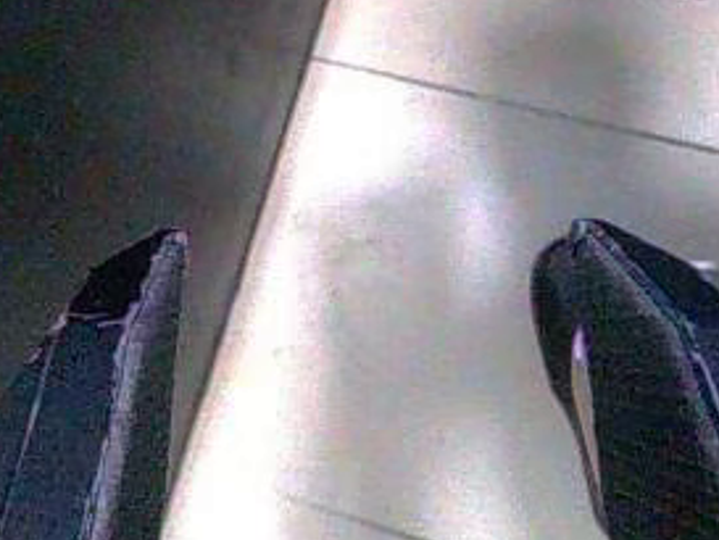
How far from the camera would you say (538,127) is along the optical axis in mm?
709

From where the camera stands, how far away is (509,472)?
698 mm

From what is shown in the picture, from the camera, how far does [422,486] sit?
703mm

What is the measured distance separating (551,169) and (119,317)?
63.5 cm

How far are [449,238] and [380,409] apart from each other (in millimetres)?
118

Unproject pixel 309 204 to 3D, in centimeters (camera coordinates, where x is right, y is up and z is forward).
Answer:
(-3.4, 4.5, 72.3)

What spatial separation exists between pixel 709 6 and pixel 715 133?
8.1 cm

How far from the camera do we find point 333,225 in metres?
0.721

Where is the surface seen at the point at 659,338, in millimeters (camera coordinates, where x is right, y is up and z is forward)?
(25, -5, 93)

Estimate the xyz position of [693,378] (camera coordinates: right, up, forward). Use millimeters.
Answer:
(26, -8, 88)

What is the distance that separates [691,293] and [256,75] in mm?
524

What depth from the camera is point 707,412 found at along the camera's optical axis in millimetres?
85

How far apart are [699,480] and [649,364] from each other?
0.013m

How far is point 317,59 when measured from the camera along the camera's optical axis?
72.2 cm

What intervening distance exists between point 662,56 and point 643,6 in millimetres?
35

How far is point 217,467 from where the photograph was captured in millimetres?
714

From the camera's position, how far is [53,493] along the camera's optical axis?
0.075m

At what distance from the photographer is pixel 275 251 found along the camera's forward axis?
722mm
